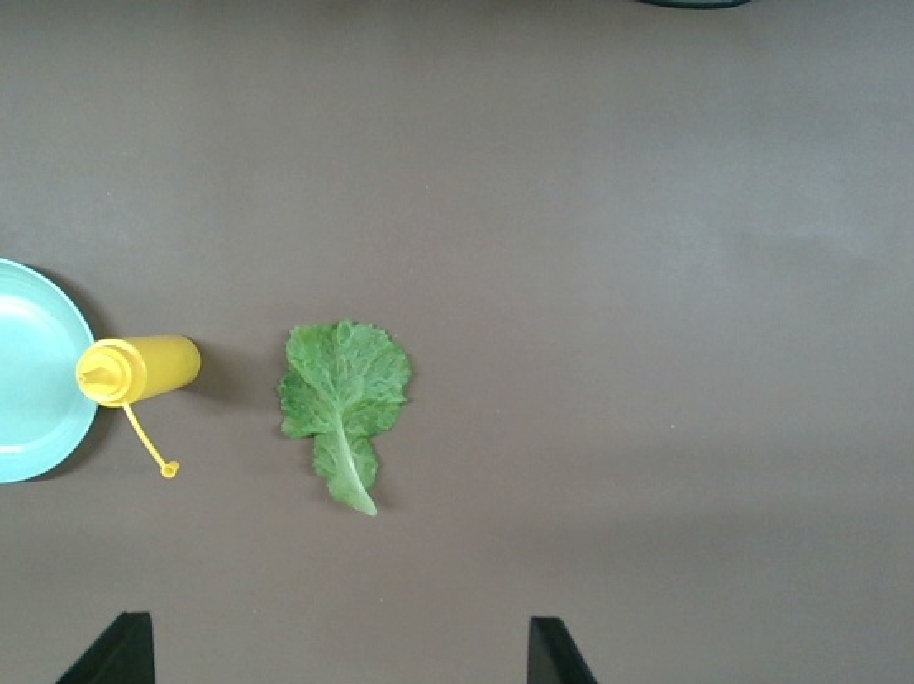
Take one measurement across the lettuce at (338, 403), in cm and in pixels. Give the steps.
True span ≈ 14.0 cm
Opposite edges: (319, 474), (360, 322)
Span in pixels = √((360 − 319)² + (474 − 322)²) = 157 px
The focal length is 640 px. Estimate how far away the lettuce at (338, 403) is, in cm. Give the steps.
Depth = focal length × true span / span in pixels = 640 × 14.0 / 157 = 57.1 cm
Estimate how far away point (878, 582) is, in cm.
60.4
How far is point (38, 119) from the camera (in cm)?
54.7
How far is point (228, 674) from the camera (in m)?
0.617
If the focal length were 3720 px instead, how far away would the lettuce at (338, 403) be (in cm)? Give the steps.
Depth = focal length × true span / span in pixels = 3720 × 14.0 / 157 = 331.7 cm
